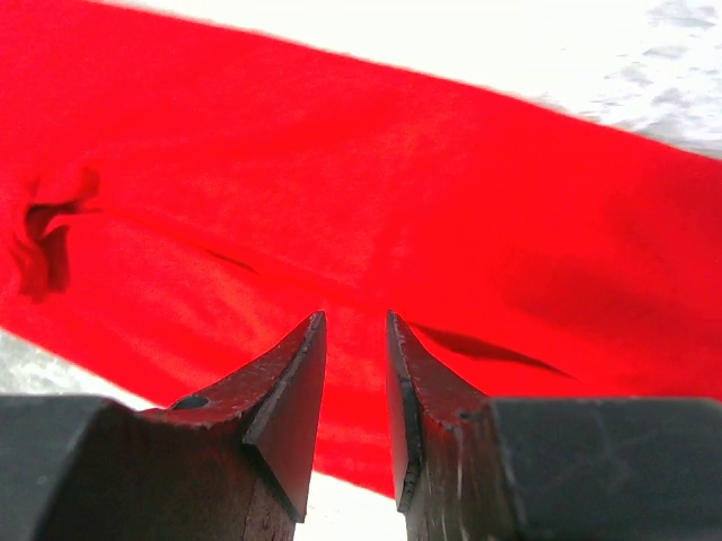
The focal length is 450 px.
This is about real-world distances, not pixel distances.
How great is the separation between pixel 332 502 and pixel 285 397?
0.230m

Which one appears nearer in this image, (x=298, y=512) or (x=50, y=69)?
(x=298, y=512)

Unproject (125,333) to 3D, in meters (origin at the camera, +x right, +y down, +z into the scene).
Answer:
(-0.149, 0.040, 0.269)

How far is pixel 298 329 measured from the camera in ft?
0.418

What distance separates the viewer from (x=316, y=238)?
21.3 cm

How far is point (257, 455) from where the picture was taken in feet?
0.212

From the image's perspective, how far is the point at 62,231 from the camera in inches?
9.88

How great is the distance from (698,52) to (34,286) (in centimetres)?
33.2

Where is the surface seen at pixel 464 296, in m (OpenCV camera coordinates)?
(0.043, 0.013, 0.204)

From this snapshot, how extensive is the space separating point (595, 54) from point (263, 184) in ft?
0.480

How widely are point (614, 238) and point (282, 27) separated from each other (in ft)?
0.531

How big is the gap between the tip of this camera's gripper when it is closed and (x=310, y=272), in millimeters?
77

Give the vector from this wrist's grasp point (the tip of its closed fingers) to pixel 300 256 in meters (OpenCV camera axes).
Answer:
(-0.029, -0.024, 0.070)

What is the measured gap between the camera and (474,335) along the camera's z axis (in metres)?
0.209

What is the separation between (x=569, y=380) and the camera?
20.5cm

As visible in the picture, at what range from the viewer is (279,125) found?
0.199m

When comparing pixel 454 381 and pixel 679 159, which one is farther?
pixel 679 159

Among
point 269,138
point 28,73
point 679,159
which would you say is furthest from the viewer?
point 28,73

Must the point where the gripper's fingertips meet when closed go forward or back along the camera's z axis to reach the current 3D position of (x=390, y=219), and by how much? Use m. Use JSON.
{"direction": "forward", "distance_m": 0.051}

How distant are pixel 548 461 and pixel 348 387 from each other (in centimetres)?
21.7

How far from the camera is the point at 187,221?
228mm

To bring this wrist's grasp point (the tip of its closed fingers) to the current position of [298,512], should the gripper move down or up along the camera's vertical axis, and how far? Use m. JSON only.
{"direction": "down", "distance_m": 0.036}

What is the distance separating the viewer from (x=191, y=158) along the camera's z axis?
8.49 inches

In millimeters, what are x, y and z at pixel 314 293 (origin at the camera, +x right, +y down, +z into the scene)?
(-28, 13, 224)

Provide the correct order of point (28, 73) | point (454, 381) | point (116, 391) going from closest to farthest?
1. point (454, 381)
2. point (28, 73)
3. point (116, 391)

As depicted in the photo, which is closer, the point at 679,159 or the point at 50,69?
the point at 679,159

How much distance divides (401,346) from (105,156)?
19.9 centimetres
